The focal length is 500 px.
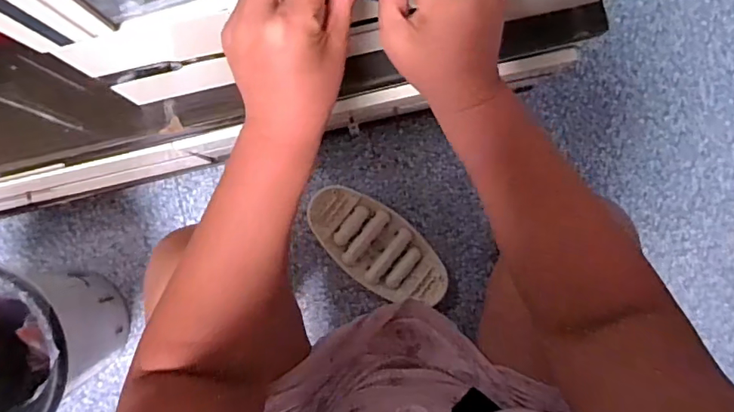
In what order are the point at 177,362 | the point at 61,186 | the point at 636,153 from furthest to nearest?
the point at 636,153, the point at 61,186, the point at 177,362

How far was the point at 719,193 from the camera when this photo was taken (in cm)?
89.0

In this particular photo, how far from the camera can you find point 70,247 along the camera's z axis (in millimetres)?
898

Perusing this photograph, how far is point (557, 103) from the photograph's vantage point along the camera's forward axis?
2.966 ft

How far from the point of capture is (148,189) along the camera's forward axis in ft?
2.961

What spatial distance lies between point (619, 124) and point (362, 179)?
46.9cm

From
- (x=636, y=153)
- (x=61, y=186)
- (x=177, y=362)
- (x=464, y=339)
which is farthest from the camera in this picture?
(x=636, y=153)

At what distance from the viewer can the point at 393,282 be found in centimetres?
87.3

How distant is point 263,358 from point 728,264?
33.94 inches

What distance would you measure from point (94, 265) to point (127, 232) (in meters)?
0.083

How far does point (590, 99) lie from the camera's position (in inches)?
35.69

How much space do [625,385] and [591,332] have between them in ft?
0.140

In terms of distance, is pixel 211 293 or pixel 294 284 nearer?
pixel 211 293

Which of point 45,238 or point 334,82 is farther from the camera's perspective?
point 45,238

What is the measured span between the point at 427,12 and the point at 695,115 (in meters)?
0.791

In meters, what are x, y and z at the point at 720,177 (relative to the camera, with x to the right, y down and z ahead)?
(0.627, -0.050, 0.892)

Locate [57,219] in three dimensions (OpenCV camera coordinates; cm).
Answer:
(-56.0, 2.5, 90.7)

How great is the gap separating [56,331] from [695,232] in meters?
1.020

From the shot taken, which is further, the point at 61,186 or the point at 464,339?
the point at 61,186

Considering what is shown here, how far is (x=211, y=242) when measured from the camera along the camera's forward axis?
0.376 metres

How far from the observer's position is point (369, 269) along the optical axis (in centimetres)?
87.0

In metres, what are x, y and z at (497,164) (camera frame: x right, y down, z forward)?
(0.101, -0.033, 0.391)

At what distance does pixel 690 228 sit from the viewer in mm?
891
